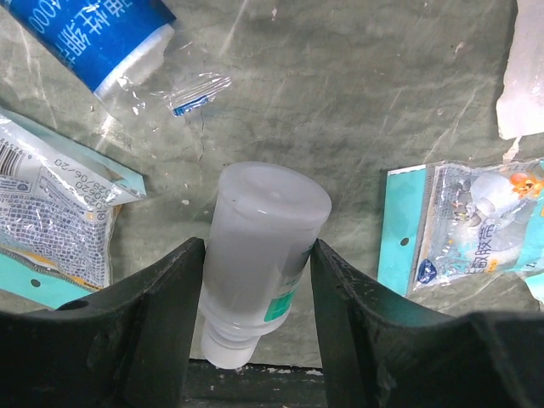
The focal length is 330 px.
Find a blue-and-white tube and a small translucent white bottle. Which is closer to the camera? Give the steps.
Blue-and-white tube: at (103, 38), depth ≈ 9.6 cm
Small translucent white bottle: at (264, 246), depth ≈ 12.1 cm
Compare the depths: 9.6 < 12.1
Answer: blue-and-white tube
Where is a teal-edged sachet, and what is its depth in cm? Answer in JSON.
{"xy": [463, 224], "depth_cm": 16.4}
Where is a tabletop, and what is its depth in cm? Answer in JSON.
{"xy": [357, 102], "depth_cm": 14.2}
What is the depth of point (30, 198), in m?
0.138
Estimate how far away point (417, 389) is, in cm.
5.1
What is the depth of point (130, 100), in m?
0.134
